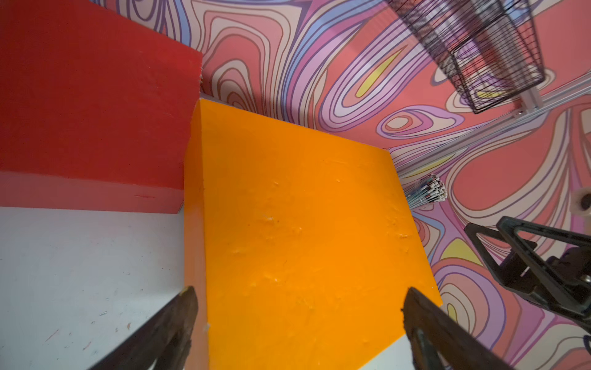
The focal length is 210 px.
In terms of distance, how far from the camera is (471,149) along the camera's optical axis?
707 mm

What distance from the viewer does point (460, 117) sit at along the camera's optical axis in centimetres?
64.4

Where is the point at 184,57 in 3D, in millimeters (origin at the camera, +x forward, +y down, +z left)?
(344, -195, 187)

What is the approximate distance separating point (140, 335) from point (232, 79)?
505 mm

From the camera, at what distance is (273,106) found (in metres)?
0.562

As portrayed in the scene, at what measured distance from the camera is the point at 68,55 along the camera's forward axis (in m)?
0.248

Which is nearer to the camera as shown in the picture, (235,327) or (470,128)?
(235,327)

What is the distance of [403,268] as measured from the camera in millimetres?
285

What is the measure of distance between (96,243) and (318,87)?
0.509 meters

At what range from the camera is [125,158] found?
0.245 metres

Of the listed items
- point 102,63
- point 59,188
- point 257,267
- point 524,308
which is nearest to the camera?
point 257,267

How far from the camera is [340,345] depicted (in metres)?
0.189

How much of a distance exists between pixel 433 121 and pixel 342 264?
0.635 meters

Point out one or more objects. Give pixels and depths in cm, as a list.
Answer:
- red shoebox (89,105): 24.3 cm
- orange lid (304,240): 20.6 cm

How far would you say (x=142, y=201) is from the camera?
29.0 cm

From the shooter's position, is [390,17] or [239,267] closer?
[239,267]

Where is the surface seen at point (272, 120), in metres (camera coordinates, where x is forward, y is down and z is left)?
(0.241, -0.067, 0.027)

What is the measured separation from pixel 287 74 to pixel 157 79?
27.4 cm
